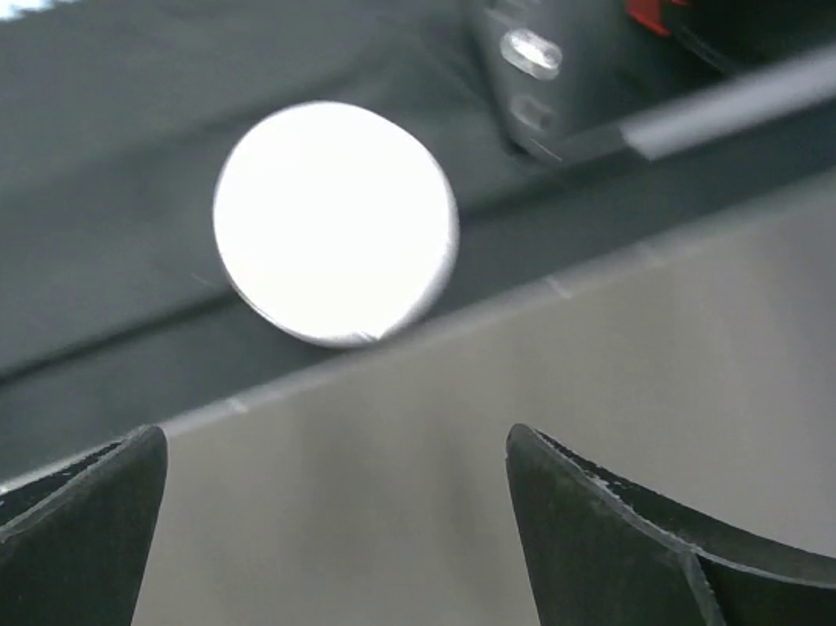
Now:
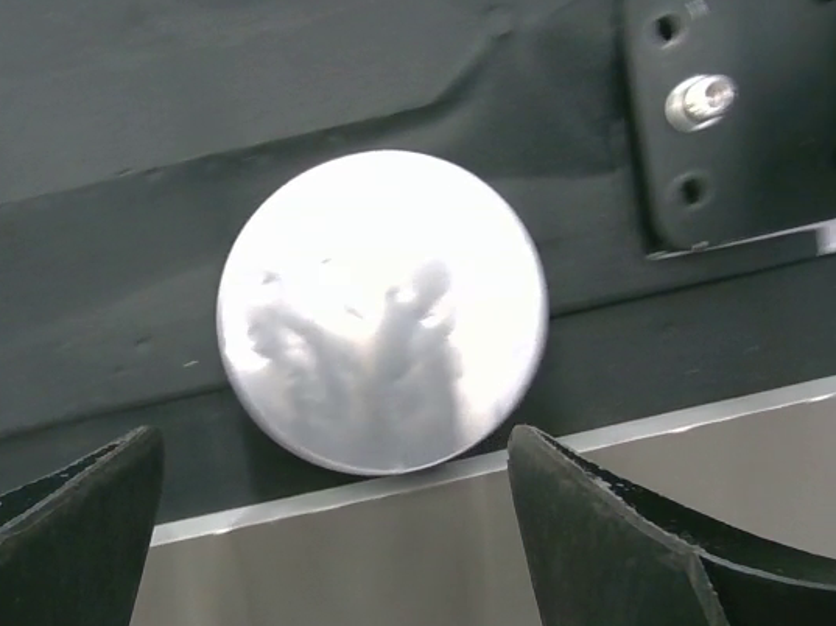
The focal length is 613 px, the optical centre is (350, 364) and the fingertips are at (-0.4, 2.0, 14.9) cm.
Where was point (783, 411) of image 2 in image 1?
[642, 276]
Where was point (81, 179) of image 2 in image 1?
[100, 150]
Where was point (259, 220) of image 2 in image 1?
[234, 165]
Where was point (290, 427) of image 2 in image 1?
[285, 313]
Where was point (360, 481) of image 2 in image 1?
[344, 354]
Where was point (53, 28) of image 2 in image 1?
[68, 42]
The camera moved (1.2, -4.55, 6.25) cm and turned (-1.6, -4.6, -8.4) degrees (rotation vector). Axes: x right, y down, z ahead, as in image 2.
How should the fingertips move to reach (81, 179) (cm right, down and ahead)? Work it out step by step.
Match in image 1: (100, 150)
Lens distortion: small
Corrected for the turn = (100, 150) rotated by (1.6, 4.6, 8.4) degrees = (187, 106)
Disparity in x = 187 - 81 = 106 px
Pixels from centre = 187 - 350 = -163 px
Depth = (focal length × move right - pixels from centre × move ahead) / disparity = (613 × 1.2 - (-163) × 6.25) / 106 = (735.6 - (-1018.75)) / 106 = 1754.35 / 106 = 16.6 cm
Right of the camera = (x - centre x) × depth / focal length = (81 - 350) × 16.6 / 613 = -7.3 cm
Down from the camera = (y - centre y) × depth / focal length = (179 - 364) × 16.6 / 613 = -5.0 cm
Offset = (right, down, depth) - fingertips = (-7.3, -5.0, 16.6) - (-0.4, 2.0, 14.9) = (-6.9, -7.0, 1.7) cm
Between the fingers? no
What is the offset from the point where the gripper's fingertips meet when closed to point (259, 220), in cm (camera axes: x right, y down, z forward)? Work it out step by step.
Match in image 1: (234, 165)
Lens distortion: small
Corrected for the turn = (234, 165) rotated by (1.6, 4.6, 8.4) degrees = (315, 137)
Disparity in y = 137 - 220 = -83 px
Pixels from centre = 137 - 364 = -227 px
Depth = (focal length × move down - pixels from centre × move ahead) / disparity = (613 × (-4.55) - (-227) × 6.25) / (-83) = (-2789.15 - (-1418.75)) / (-83) = -1370.4 / (-83) = 16.5 cm
Right of the camera = (x - centre x) × depth / focal length = (259 - 350) × 16.5 / 613 = -2.4 cm
Down from the camera = (y - centre y) × depth / focal length = (220 - 364) × 16.5 / 613 = -3.9 cm
Offset = (right, down, depth) - fingertips = (-2.4, -3.9, 16.5) - (-0.4, 2.0, 14.9) = (-2.0, -5.9, 1.6) cm
Between the fingers? no
